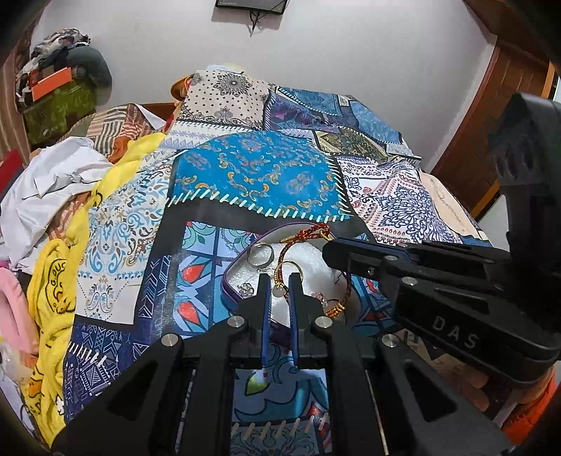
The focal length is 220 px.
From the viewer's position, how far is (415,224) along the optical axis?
0.690ft

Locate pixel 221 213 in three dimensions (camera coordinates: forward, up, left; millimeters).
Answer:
(198, 12, 56)

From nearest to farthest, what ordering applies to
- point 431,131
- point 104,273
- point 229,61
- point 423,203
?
point 104,273, point 423,203, point 229,61, point 431,131

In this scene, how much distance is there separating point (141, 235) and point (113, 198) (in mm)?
70

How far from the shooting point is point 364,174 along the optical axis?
318mm

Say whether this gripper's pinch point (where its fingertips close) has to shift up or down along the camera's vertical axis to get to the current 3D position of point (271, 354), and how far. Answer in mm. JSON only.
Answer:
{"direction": "down", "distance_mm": 55}

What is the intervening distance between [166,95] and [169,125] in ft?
3.180

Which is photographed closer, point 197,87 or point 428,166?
point 197,87

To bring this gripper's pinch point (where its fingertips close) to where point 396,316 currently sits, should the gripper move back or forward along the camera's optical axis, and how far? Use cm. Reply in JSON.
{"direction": "back", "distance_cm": 5.7}

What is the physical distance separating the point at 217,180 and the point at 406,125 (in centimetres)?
197.1

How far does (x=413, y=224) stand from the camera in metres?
0.211

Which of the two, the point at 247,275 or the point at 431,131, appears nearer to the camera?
the point at 247,275

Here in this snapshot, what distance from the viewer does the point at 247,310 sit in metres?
0.088

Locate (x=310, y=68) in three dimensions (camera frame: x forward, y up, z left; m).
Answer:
(1.141, 1.045, -0.193)

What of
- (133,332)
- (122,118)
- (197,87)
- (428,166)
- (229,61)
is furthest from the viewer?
(428,166)

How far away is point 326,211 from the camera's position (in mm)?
260

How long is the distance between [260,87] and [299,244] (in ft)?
1.776

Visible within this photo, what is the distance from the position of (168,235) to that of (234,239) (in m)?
0.062

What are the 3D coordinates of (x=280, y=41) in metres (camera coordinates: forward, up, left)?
(0.970, 1.144, 0.002)

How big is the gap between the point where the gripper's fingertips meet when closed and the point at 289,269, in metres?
0.033

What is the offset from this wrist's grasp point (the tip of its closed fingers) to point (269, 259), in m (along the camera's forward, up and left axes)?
(0.033, 0.009, 0.009)

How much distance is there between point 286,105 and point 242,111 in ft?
0.540

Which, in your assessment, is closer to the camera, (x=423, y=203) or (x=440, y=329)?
(x=440, y=329)

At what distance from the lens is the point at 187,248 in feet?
0.548

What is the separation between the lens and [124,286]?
151 mm

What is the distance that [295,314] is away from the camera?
0.283 ft

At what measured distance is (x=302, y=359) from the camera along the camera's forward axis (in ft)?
0.213
